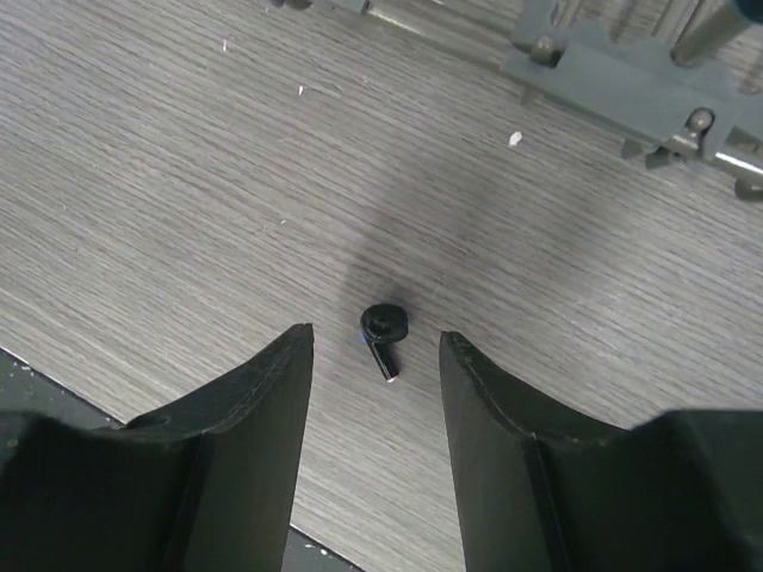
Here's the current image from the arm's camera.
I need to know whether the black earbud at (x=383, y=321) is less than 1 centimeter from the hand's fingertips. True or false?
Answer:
false
